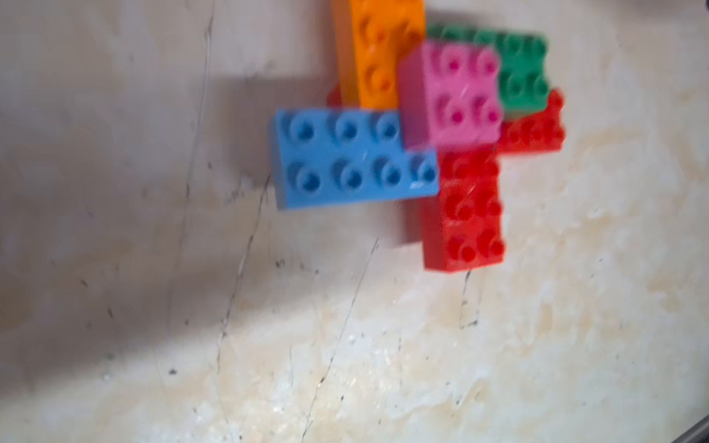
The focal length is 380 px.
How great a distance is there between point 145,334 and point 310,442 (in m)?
0.087

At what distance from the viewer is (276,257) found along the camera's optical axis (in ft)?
0.558

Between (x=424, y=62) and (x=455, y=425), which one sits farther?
(x=455, y=425)

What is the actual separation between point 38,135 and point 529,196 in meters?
0.231

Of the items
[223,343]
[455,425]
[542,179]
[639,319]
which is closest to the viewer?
[223,343]

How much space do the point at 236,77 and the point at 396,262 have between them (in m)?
0.105

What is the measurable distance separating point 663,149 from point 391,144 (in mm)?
248

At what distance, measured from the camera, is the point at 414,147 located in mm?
146

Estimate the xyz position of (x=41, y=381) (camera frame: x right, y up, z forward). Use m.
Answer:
(-0.113, -0.055, 0.139)

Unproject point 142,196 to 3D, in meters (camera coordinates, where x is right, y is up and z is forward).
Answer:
(-0.081, 0.008, 0.152)

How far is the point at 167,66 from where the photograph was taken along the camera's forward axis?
15.8cm

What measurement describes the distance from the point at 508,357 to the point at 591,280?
0.082 meters

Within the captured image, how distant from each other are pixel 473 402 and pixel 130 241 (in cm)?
18.8

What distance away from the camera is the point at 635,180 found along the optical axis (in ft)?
0.868

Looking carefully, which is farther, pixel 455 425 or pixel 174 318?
pixel 455 425

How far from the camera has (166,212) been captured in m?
0.155

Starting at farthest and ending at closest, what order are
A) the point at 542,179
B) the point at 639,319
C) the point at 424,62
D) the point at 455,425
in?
the point at 639,319
the point at 542,179
the point at 455,425
the point at 424,62

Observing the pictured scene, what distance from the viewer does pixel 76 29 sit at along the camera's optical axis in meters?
0.147

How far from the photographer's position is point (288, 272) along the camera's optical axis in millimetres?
172

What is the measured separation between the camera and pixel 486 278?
0.700 ft

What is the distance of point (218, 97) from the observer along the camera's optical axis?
0.164 m

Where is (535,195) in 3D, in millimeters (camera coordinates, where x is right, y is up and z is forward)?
(109, 14, 228)

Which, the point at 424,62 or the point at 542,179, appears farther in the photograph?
the point at 542,179
